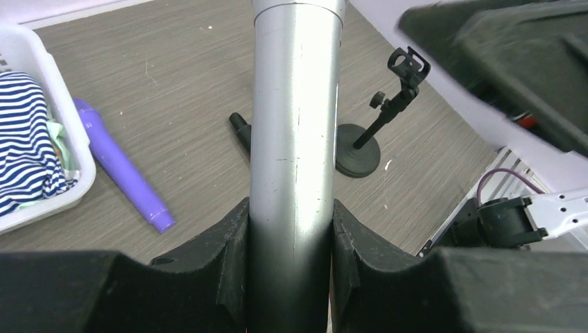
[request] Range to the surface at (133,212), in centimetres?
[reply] Approx. 42.5 centimetres
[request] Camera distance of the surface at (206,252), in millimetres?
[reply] Approx. 80 millimetres
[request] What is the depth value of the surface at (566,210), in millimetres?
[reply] Approx. 406 millimetres
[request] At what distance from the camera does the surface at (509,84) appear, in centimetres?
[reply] Approx. 11.1 centimetres
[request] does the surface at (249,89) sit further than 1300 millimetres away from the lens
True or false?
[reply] False
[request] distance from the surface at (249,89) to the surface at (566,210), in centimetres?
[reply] Approx. 53.2 centimetres
